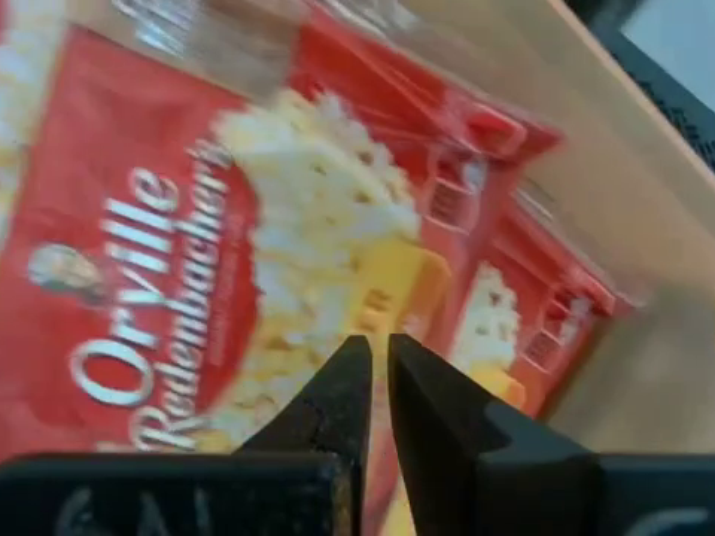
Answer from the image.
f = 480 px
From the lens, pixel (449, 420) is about 6.7 cm away.
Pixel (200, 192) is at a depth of 10.4 cm.
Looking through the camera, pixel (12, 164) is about 9.4 cm away.
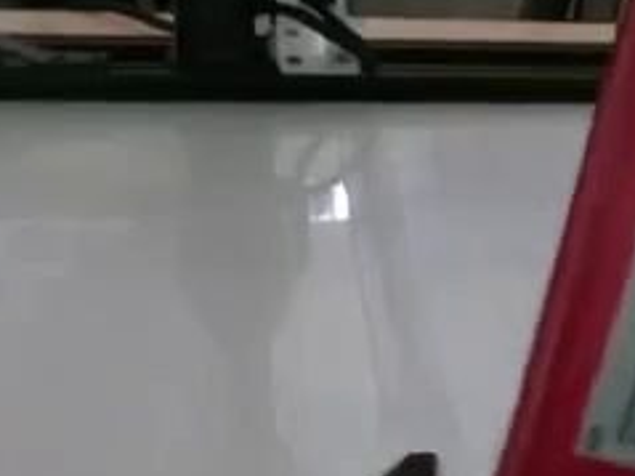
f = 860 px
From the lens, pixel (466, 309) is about 34.9 cm away.
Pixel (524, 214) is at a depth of 42.2 cm.
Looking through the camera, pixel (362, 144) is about 48.9 cm away.
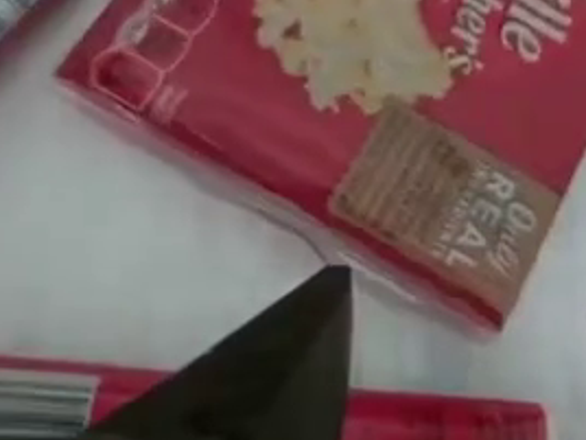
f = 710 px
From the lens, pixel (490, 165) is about 14.4 cm away.
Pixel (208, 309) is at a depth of 14.6 cm.
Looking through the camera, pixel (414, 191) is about 14.3 cm away.
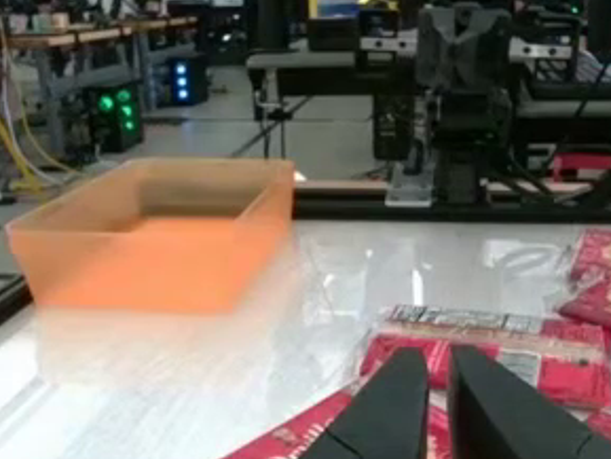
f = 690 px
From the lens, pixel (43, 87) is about 487.4 cm away.
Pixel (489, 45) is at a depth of 53.8 cm.
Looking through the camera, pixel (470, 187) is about 73.4 cm away.
